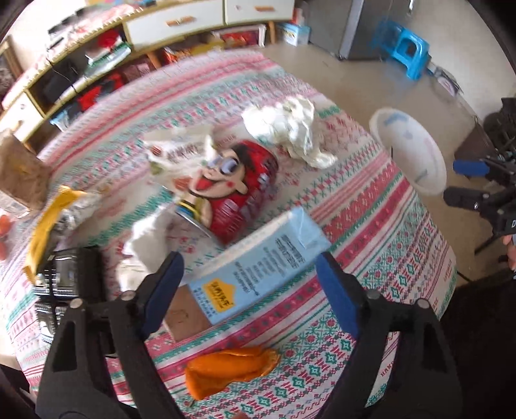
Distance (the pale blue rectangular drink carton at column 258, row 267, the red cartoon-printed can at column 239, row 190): 5.6 cm
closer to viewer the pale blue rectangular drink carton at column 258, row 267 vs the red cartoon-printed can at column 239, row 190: the pale blue rectangular drink carton
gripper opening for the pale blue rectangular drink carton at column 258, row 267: 3.7 cm
